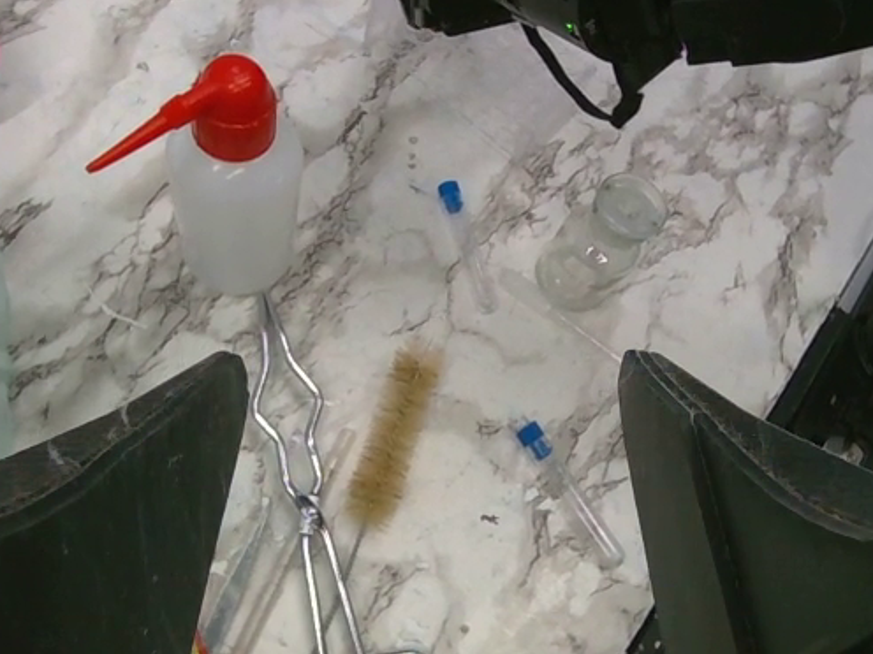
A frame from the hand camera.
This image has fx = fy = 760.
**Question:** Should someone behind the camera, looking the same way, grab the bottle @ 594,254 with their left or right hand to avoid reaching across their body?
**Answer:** Right

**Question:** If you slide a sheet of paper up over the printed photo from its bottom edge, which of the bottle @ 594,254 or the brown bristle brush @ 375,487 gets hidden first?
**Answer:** The brown bristle brush

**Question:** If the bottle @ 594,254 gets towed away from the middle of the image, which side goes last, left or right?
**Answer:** Left

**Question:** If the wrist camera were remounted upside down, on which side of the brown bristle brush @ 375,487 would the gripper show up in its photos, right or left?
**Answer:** Left

